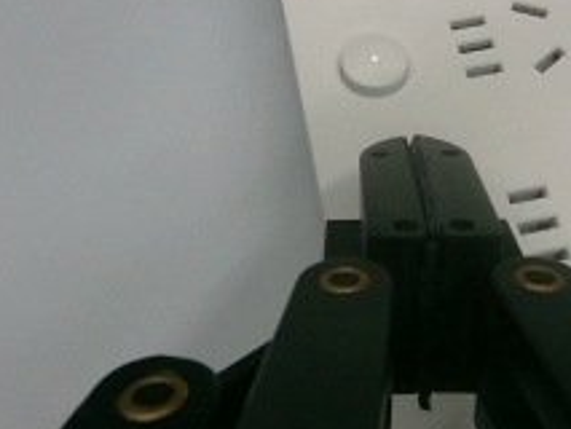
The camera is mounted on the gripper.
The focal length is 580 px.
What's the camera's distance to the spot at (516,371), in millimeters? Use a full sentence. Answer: The spot at (516,371) is at a depth of 65 millimeters.
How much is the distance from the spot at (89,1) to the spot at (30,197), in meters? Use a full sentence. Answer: The distance separating the spot at (89,1) and the spot at (30,197) is roughly 0.064 meters.
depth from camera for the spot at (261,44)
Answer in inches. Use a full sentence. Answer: Measured from the camera, the spot at (261,44) is 6.6 inches away.
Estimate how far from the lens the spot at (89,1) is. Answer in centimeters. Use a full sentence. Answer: The z-distance from the camera to the spot at (89,1) is 18.3 centimeters.
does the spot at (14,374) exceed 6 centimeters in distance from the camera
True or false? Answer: True.
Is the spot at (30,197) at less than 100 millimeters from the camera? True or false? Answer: False.
